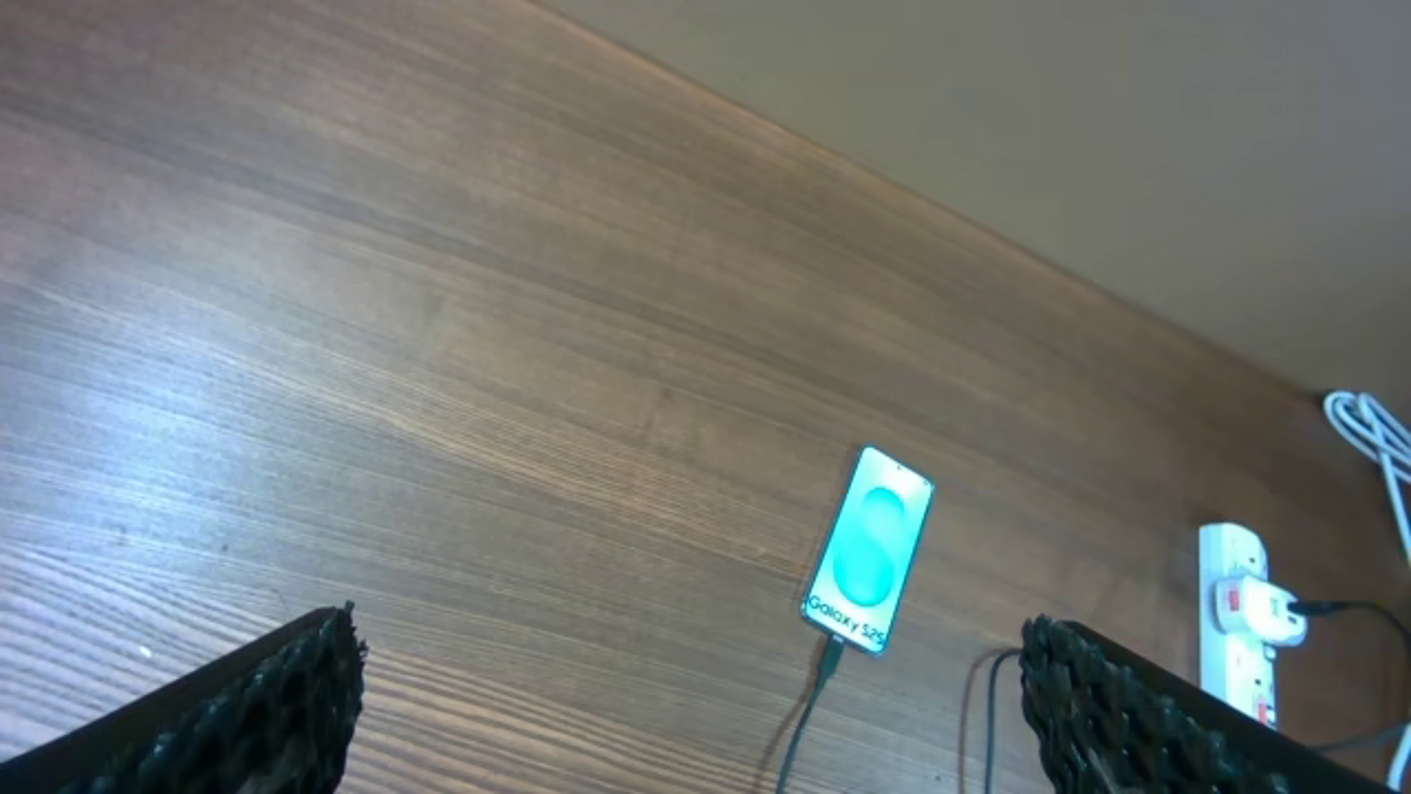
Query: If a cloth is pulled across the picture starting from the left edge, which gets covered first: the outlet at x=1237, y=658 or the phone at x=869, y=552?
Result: the phone
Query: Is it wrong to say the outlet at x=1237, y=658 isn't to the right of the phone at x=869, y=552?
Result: yes
